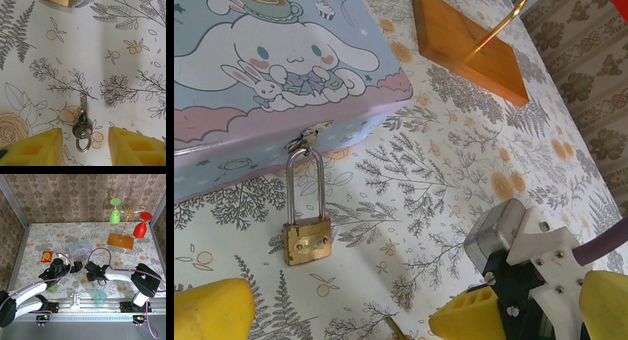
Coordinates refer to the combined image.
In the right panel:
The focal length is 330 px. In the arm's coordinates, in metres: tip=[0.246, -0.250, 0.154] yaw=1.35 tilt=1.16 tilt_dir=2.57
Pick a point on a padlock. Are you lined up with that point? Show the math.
Padlock: pixel (306, 239)
Spot straight below the gripper: (266, 339)
Offset right in the picture ≈ 0.007 m
Offset up in the picture ≈ 0.055 m
Picture right, in the arm's axes = (cos(yaw), sin(yaw)) = (cos(1.35), sin(1.35)) = (0.219, 0.976)
Picture up, in the arm's axes = (-sin(yaw), cos(yaw)) = (-0.976, 0.219)
Move = offset right · picture right + offset up · picture up = 0.007 · (0.219, 0.976) + 0.055 · (-0.976, 0.219) = (-0.052, 0.019) m
Target = tip + move = (0.246, -0.250) + (-0.052, 0.019) = (0.194, -0.231) m
Distance to move = √((-0.052)² + 0.019²) = 0.055 m
Lined up (within 0.02 m)? 0.055 ≥ 0.02, so no
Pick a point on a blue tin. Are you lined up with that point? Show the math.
Blue tin: pixel (264, 71)
Spot straight below the gripper: (266, 339)
Offset right in the picture ≈ -0.052 m
Offset up in the picture ≈ 0.116 m
Picture right, in the arm's axes = (cos(yaw), sin(yaw)) = (cos(1.35), sin(1.35)) = (0.219, 0.976)
Picture up, in the arm's axes = (-sin(yaw), cos(yaw)) = (-0.976, 0.219)
Move = offset right · picture right + offset up · picture up = -0.052 · (0.219, 0.976) + 0.116 · (-0.976, 0.219) = (-0.125, -0.025) m
Target = tip + move = (0.246, -0.250) + (-0.125, -0.025) = (0.121, -0.275) m
Distance to move = √((-0.125)² + (-0.025)²) = 0.127 m
Lined up (within 0.02 m)? 0.127 ≥ 0.02, so no
